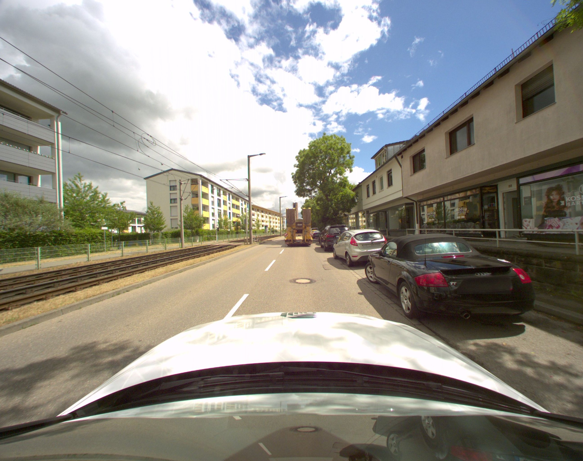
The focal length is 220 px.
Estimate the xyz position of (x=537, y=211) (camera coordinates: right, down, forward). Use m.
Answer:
(8.93, -0.65, 8.04)

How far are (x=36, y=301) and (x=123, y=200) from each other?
67.8 feet

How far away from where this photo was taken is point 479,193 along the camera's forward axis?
388 inches

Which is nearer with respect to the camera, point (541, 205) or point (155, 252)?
point (541, 205)

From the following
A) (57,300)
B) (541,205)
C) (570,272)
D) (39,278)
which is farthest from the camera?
(39,278)

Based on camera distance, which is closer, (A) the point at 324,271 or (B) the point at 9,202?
(A) the point at 324,271

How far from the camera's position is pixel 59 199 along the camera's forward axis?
2050 centimetres

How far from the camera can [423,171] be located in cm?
1309

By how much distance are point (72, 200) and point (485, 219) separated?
3821 cm

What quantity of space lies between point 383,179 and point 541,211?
1204cm

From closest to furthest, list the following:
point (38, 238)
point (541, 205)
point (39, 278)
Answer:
point (541, 205)
point (39, 278)
point (38, 238)

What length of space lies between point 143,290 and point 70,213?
26673 millimetres

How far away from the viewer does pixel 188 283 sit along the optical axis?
6.47m

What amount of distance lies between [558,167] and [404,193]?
8.60 meters

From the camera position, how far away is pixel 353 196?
92.0ft

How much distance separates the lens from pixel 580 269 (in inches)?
144

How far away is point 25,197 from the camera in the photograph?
15.6 meters

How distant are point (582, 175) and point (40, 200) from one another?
110 ft

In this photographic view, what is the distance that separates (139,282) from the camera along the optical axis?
623cm

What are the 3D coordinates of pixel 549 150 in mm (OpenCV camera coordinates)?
(7927, -2420, 6804)

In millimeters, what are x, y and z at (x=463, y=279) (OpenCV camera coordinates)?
(2425, 712, 3153)

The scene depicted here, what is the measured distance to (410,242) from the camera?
4.30m

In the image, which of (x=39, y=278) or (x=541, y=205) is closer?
(x=541, y=205)
